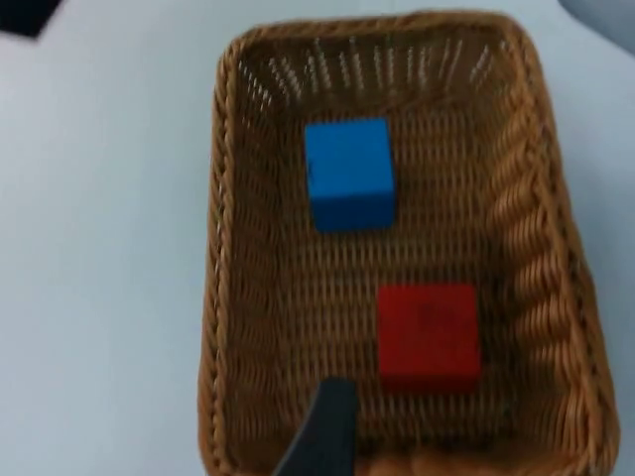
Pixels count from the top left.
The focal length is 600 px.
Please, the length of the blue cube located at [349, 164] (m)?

Approximately 0.067 metres.

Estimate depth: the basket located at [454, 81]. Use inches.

16.0 inches, roughly.

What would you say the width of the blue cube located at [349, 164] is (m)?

Close to 0.048 metres.

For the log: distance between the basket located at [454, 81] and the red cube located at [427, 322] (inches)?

My estimate is 7.3 inches.

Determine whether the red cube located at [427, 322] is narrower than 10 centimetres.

yes

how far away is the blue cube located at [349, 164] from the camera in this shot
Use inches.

The camera is 13.6 inches from the blue cube located at [349, 164].

